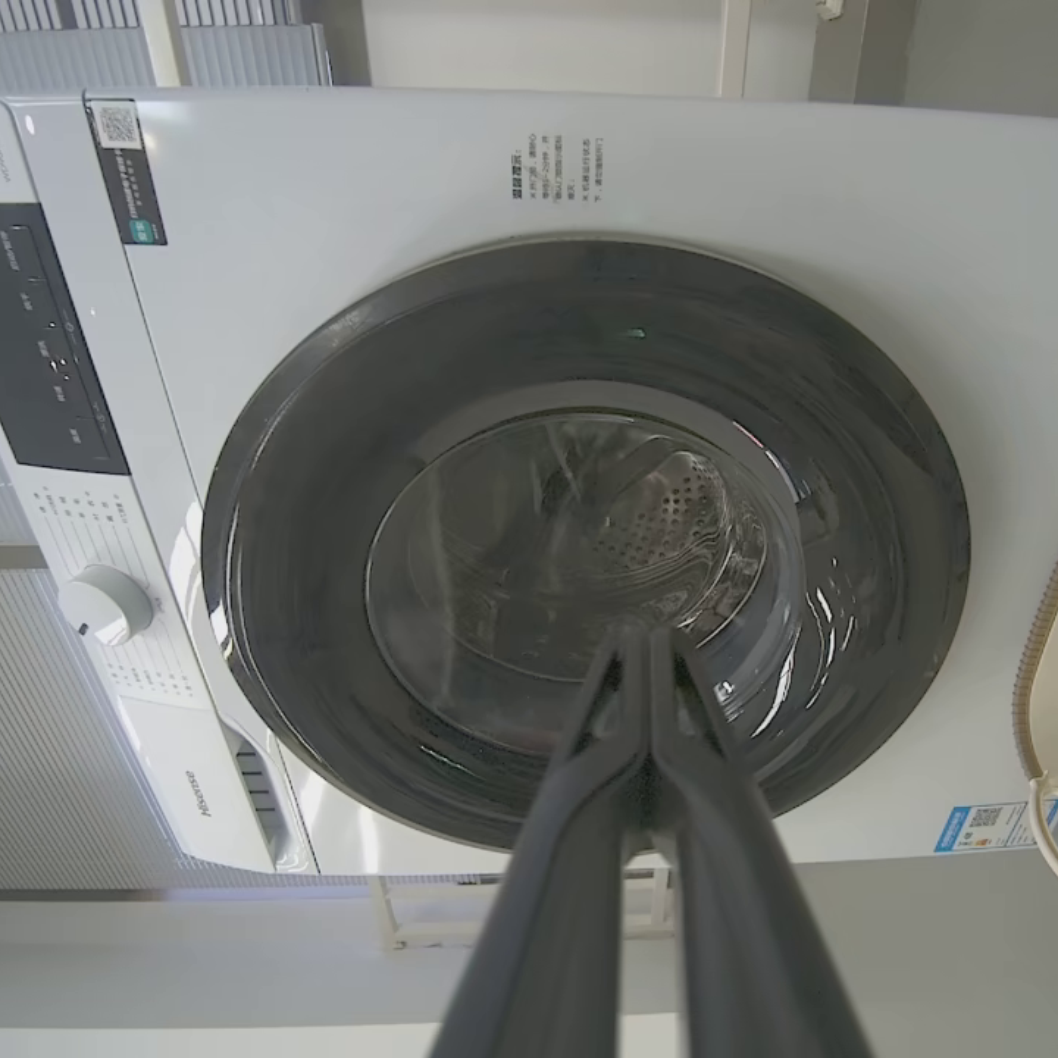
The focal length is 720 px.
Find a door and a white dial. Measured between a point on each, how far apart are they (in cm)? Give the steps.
Door: pixel (304, 440), depth ≈ 36.8 cm
White dial: pixel (106, 603), depth ≈ 44.8 cm
Difference across the image ≈ 18.5 cm
Depth difference = 44.8 - 36.8 = 8.0 cm
Total distance = √(difference across the image² + depth difference²) = √(18.5² + 8.0²) = 20.2 cm
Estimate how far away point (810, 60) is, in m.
1.05
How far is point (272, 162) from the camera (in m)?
0.33
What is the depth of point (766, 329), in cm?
34.5
